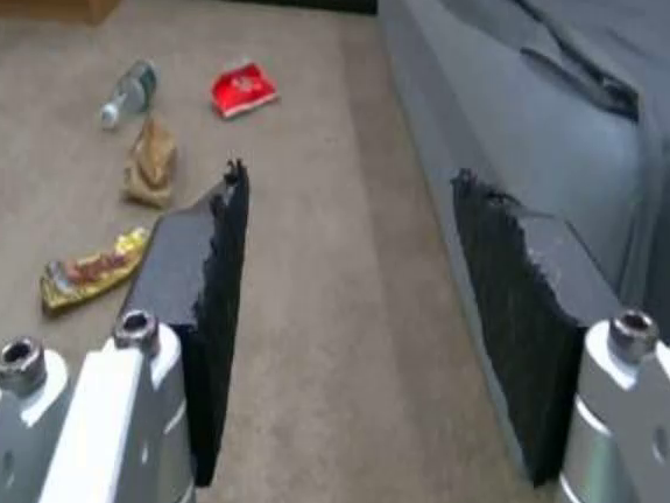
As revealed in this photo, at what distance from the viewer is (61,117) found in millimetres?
1057

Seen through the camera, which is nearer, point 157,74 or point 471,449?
point 471,449

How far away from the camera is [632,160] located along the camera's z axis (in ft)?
1.342

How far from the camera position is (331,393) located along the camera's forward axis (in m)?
0.633

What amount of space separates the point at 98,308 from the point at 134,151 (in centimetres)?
31.7

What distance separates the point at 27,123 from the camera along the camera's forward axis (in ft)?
3.367

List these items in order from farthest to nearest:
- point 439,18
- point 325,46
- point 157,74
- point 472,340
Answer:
point 325,46, point 157,74, point 439,18, point 472,340

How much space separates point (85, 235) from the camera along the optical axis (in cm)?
79.4

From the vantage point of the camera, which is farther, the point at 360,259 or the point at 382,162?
the point at 382,162

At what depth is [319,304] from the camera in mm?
740

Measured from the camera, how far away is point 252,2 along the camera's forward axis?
178.2 cm

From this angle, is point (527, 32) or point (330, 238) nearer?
point (527, 32)

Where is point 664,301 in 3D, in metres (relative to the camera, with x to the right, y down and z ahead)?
(0.235, 0.026, 0.415)

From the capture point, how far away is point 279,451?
1.869 ft

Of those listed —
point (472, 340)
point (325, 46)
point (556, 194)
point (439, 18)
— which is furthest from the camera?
point (325, 46)

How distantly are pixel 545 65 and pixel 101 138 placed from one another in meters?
0.785

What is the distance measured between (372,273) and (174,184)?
349 millimetres

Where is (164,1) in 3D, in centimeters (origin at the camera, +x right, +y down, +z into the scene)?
(-52.6, -57.8, 170.5)

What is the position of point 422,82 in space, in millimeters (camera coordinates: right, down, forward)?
(155, -227, 1015)

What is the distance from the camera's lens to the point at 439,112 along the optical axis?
0.887 metres

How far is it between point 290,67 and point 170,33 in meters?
0.361

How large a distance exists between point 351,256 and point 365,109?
47.2 centimetres

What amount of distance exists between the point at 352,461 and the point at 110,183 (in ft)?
1.828
